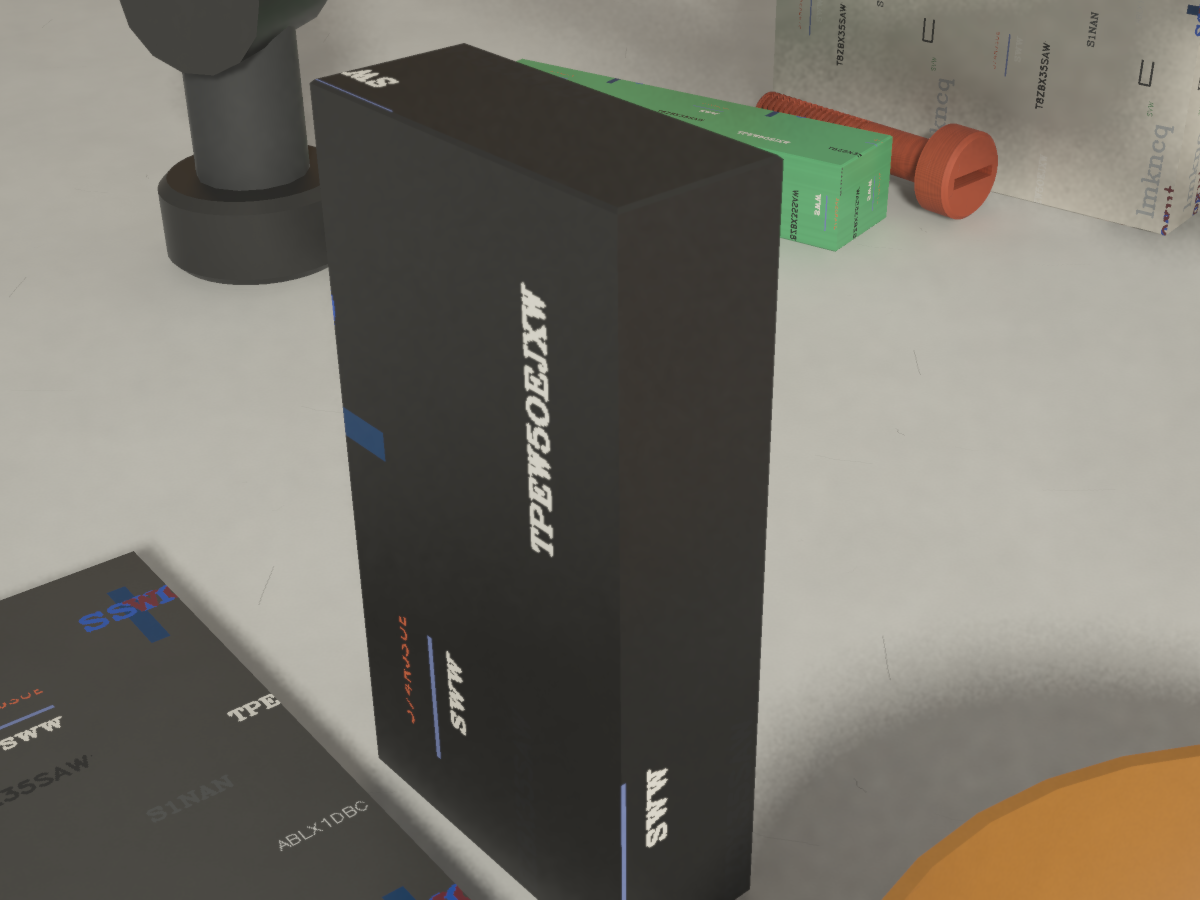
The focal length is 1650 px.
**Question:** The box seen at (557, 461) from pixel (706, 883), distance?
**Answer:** 4.4 inches

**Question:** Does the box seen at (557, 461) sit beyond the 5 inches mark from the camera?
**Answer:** yes

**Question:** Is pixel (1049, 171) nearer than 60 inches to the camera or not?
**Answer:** yes

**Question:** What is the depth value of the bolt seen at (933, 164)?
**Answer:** 27.0 inches

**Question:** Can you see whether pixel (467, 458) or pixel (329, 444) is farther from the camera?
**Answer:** pixel (329, 444)

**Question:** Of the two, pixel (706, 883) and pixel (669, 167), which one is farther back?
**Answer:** pixel (706, 883)

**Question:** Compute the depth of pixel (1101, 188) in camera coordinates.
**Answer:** 27.3 inches

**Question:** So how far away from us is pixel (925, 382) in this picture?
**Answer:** 22.7 inches

